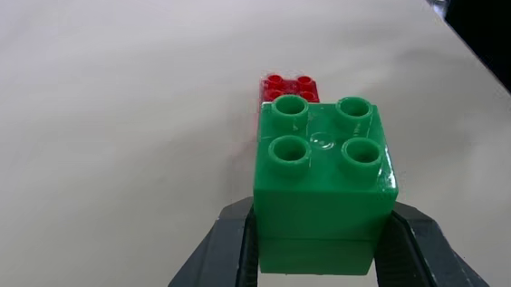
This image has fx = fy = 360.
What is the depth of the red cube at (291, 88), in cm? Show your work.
Actual size: about 3.3 cm
Endpoints: (262, 88), (316, 88)
Apparent size = 316 - 262 = 54 px
Distance = focal length * actual size / apparent size = 360 * 3.3 / 54 = 22.0 cm
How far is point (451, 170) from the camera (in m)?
0.204
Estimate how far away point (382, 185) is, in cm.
8.2
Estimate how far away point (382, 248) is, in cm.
9.1
